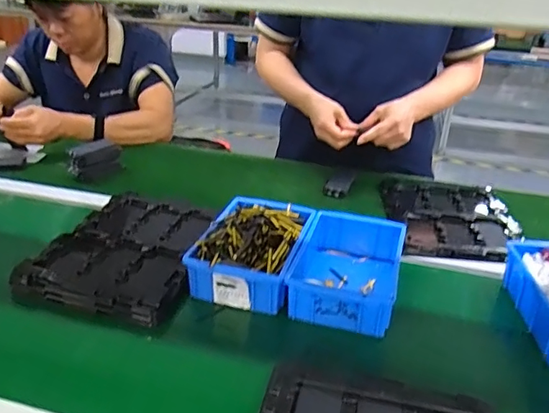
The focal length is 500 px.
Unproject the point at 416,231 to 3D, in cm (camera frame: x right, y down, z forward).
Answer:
(24.2, 4.3, 84.7)

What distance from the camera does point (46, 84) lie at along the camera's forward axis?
1.359 m

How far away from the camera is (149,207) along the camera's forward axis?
0.859m

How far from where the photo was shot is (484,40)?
1045 mm

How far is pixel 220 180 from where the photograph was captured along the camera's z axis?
3.346 feet

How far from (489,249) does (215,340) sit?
463 millimetres

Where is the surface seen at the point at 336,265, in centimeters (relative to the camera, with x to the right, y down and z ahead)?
(9.2, 8.8, 74.2)

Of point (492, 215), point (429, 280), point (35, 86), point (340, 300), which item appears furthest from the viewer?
point (35, 86)

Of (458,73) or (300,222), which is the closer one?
(300,222)

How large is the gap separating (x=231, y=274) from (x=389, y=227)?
0.267m

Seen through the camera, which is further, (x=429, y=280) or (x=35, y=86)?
(x=35, y=86)

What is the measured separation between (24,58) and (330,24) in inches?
33.52

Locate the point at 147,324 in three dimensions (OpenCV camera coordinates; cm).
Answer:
(-15.7, 14.6, 61.3)

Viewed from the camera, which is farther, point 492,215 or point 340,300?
point 492,215

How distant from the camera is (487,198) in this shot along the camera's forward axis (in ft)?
3.176

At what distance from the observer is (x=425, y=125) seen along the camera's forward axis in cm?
109.3

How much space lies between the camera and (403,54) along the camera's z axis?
0.960 metres

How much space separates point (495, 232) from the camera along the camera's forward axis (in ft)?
2.775

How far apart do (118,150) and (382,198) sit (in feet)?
1.763

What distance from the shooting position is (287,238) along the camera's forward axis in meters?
0.687

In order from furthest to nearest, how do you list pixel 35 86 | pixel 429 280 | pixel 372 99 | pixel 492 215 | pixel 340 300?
pixel 35 86 → pixel 372 99 → pixel 492 215 → pixel 429 280 → pixel 340 300

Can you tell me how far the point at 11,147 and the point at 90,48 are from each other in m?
0.326

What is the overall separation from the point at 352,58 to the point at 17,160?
72.5 cm
